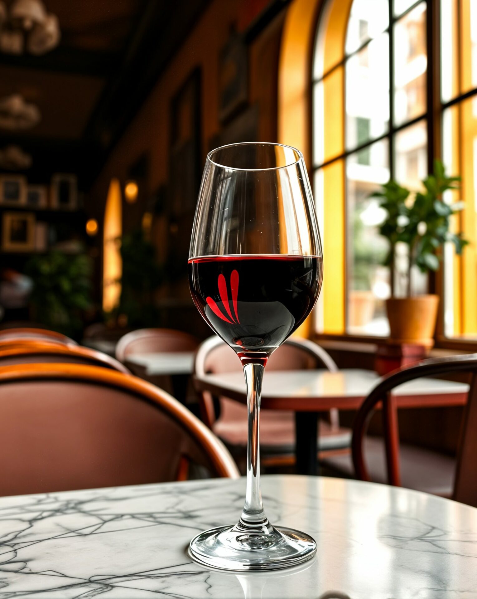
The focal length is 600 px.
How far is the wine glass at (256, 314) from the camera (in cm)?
42.9
